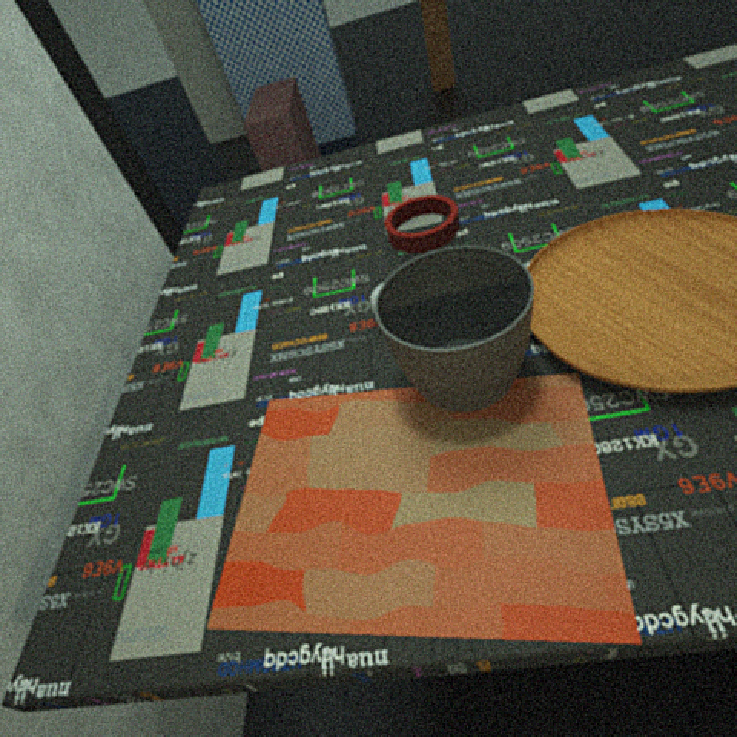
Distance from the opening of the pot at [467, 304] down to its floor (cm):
9.6
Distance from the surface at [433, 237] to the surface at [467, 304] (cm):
15.8
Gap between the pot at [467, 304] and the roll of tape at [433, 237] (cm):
15.1
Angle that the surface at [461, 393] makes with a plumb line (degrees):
13
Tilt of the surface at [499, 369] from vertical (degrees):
10
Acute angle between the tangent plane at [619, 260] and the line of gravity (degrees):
90
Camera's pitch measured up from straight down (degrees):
45
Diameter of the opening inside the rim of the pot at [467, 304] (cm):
12.2
